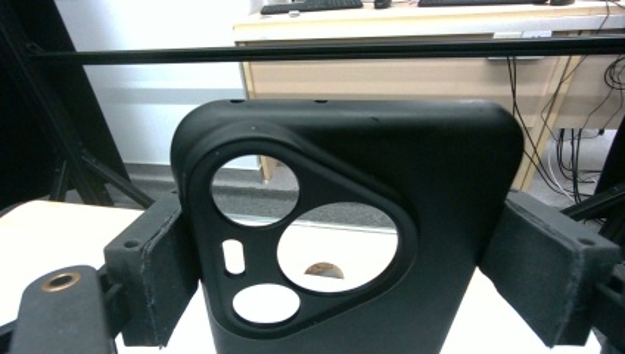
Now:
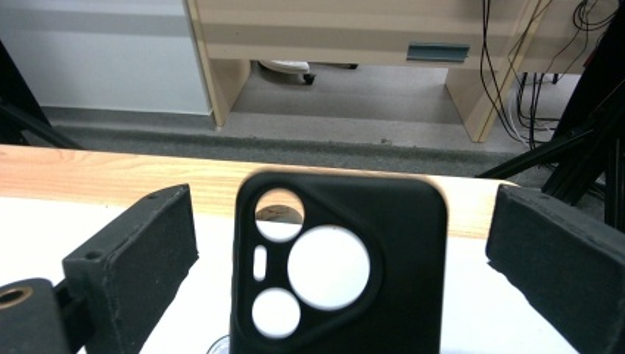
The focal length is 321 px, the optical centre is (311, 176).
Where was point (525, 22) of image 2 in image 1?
[555, 84]
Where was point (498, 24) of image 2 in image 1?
[528, 86]
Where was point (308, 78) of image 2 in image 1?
hidden
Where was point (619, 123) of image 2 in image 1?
out of view
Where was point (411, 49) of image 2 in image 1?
hidden
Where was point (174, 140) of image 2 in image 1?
[227, 192]
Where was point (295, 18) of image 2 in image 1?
[336, 87]
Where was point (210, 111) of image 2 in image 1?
[259, 166]
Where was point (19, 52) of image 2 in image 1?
[110, 120]
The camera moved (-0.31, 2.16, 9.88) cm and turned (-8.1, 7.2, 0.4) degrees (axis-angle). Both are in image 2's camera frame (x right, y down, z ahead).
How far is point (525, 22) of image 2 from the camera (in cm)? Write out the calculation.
Same point in image 1: (555, 84)
Lens distortion: small
Corrected for the turn = (555, 84) rotated by (8.1, -7.2, -0.4) degrees = (506, 41)
Shift in x = 506 − 525 = -19 px
Pixels from centre = 506 − 311 = 195 px
Depth = (focal length × move right − pixels from centre × move ahead) ÷ shift = (321 × (-0.31) − 195 × 9.88) ÷ (-19) = (-99.51 − 1926.6) ÷ (-19) = -2026.11 ÷ (-19) = 106.6 cm
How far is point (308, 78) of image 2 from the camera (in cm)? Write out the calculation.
Same point in image 1: hidden, so can't triangulate
Estimated depth ≈ 179.9 cm
